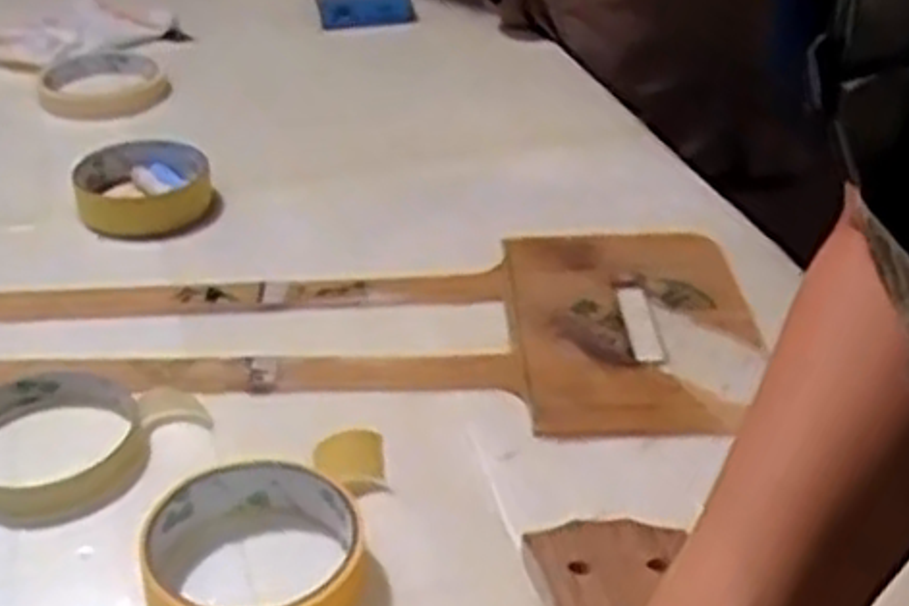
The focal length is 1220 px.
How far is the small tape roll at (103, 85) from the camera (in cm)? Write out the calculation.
Opposite edges: (38, 90), (170, 83)
True size: about 9.5 cm
Size in pixels = sqrt((170 - 38)^2 + (90 - 83)^2) = 132 px
Depth = focal length * true size / size in pixels = 1220 * 9.5 / 132 = 87.8 cm
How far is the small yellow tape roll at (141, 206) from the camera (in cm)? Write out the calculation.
Opposite edges: (72, 188), (214, 188)
True size: about 8.6 cm
Size in pixels = 214 - 72 = 142 px
Depth = focal length * true size / size in pixels = 1220 * 8.6 / 142 = 73.9 cm
